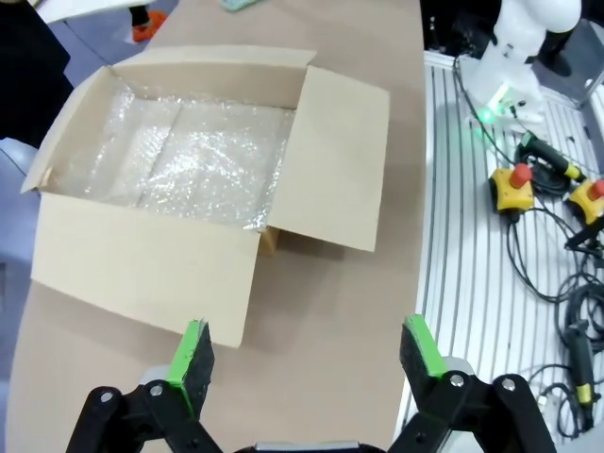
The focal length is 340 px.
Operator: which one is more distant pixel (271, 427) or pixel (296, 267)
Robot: Farther: pixel (296, 267)
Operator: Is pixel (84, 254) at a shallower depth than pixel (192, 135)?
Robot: yep
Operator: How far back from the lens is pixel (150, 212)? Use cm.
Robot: About 37.5 centimeters from the camera.
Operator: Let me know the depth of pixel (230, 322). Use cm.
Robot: Roughly 35.3 centimeters from the viewpoint.
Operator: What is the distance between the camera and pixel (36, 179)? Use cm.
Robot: It's roughly 40.6 centimeters from the lens.
